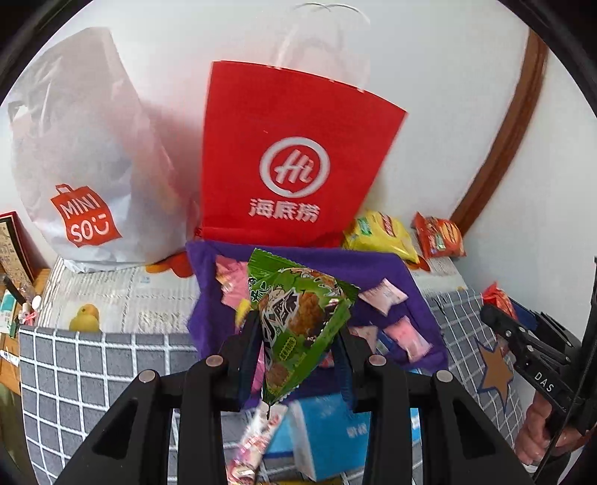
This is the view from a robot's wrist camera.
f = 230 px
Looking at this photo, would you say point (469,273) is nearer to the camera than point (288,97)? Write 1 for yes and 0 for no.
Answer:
0
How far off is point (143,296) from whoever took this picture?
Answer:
The depth is 25.8 centimetres.
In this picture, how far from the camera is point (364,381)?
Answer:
It's roughly 6.9 centimetres from the lens.
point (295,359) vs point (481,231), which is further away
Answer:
That's point (481,231).
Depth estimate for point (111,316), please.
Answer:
It's about 22.3 centimetres away.
